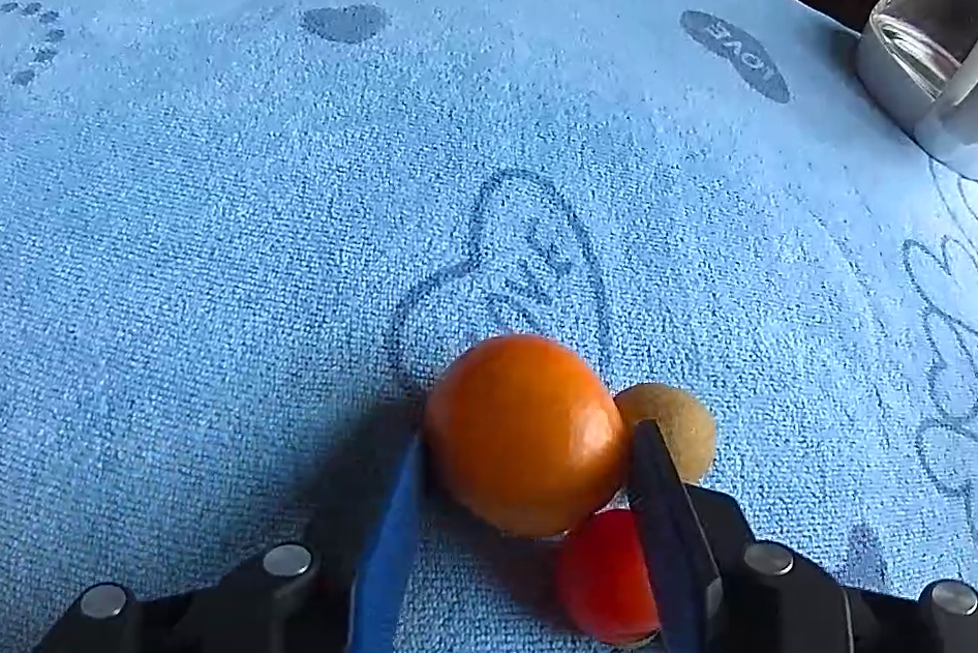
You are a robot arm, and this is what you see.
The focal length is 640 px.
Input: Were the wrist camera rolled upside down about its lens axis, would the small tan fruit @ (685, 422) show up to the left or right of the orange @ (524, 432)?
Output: Left.
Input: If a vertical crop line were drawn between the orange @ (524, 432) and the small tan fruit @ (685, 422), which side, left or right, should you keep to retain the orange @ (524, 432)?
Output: Left.
